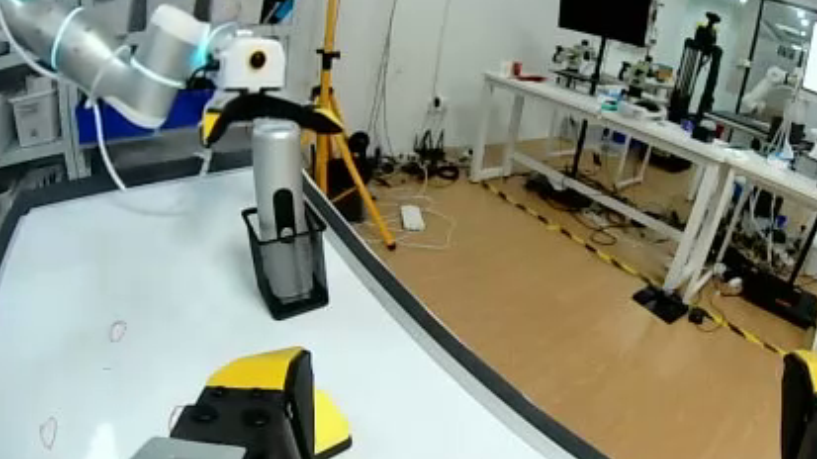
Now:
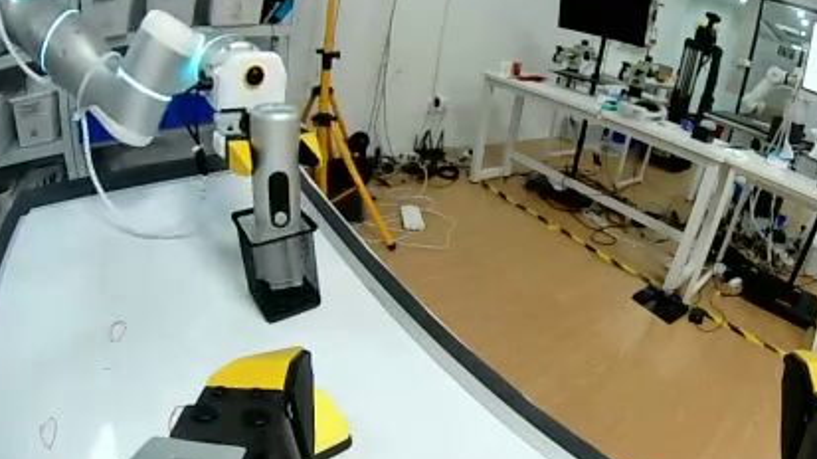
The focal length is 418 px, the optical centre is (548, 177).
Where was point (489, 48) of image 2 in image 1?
[489, 48]
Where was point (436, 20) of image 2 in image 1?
[436, 20]
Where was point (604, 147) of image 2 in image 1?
[604, 147]
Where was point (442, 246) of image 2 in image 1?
[442, 246]
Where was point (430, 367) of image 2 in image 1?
[430, 366]
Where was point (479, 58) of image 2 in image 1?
[479, 58]
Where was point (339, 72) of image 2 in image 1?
[339, 72]
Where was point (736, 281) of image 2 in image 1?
[736, 281]
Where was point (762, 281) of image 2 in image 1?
[762, 281]
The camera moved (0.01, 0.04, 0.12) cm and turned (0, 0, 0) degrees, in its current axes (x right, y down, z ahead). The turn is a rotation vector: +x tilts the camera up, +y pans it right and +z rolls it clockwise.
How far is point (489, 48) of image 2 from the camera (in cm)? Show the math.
Match in image 1: (489, 48)
Lens distortion: small
With the camera's turn undone = (489, 48) rotated by (0, 0, 0) degrees = (489, 48)
Parallax in x = 489 − 489 = 0 px, too small to triangulate
Depth ≈ 312.1 cm
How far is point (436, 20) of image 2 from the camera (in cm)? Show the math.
Match in image 1: (436, 20)
Lens distortion: too large to triangulate
Depth ≈ 267.8 cm
